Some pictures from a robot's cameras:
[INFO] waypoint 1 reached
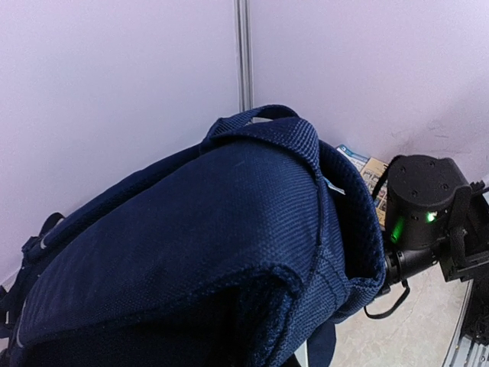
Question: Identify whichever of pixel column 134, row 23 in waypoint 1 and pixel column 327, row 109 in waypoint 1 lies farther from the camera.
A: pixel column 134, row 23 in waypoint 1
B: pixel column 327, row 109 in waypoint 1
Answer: B: pixel column 327, row 109 in waypoint 1

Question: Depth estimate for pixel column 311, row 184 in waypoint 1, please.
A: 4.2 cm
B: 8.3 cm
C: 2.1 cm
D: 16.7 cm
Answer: B: 8.3 cm

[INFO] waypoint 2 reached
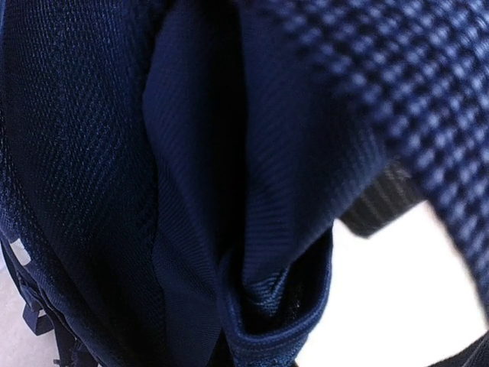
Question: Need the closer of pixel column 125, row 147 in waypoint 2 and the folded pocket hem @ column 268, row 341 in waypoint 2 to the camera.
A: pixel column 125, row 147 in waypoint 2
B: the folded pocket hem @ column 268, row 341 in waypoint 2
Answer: B: the folded pocket hem @ column 268, row 341 in waypoint 2

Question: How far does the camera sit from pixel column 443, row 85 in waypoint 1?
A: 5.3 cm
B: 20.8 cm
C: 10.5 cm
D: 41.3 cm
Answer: D: 41.3 cm

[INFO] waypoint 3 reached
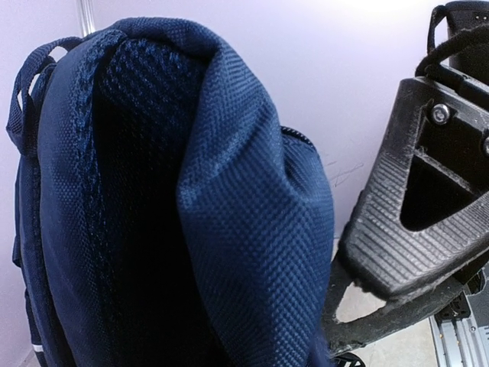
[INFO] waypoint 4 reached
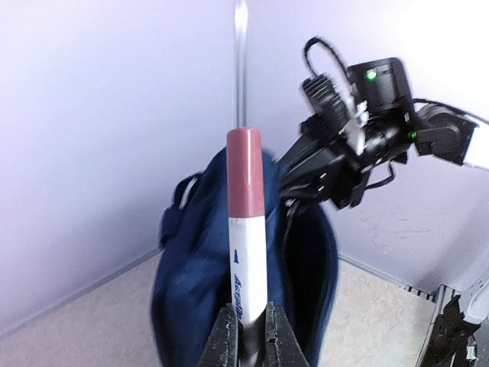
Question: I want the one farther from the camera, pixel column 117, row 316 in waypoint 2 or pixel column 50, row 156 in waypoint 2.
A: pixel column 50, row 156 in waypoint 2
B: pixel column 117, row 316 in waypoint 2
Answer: B: pixel column 117, row 316 in waypoint 2

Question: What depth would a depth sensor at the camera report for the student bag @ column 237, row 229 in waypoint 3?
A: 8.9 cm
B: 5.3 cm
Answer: B: 5.3 cm

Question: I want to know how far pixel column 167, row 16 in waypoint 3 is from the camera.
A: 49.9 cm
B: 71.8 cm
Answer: A: 49.9 cm

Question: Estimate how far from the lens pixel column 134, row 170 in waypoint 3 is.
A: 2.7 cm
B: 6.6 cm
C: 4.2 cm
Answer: B: 6.6 cm

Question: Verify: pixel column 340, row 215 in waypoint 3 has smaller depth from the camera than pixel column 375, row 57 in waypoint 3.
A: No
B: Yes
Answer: A: No

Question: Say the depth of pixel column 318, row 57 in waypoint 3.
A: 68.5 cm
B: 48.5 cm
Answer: B: 48.5 cm

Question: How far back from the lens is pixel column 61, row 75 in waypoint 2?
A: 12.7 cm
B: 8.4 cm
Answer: B: 8.4 cm

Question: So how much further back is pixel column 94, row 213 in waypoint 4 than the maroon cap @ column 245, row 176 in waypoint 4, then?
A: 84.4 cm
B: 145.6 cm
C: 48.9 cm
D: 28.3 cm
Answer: C: 48.9 cm

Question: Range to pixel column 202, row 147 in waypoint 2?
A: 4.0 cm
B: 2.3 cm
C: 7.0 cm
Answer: C: 7.0 cm

